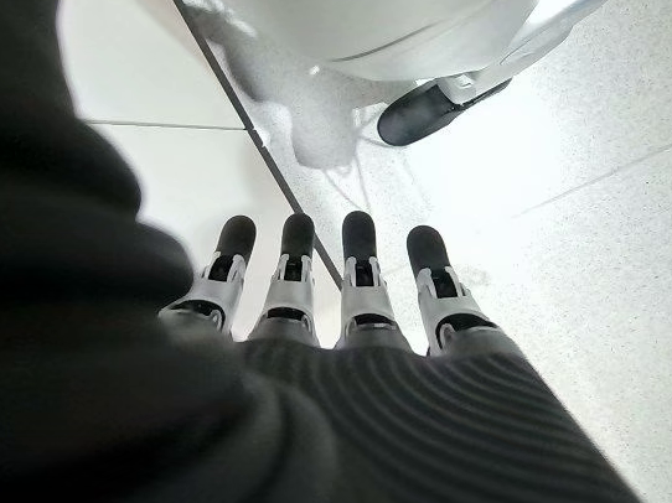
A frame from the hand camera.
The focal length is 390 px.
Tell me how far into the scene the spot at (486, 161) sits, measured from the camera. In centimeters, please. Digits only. 56.1
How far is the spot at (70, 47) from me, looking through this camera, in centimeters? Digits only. 27.8
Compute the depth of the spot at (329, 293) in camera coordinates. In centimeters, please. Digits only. 54.8
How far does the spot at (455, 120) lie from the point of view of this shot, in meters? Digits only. 0.551
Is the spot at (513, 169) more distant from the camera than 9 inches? Yes
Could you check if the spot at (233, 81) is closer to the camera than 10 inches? No
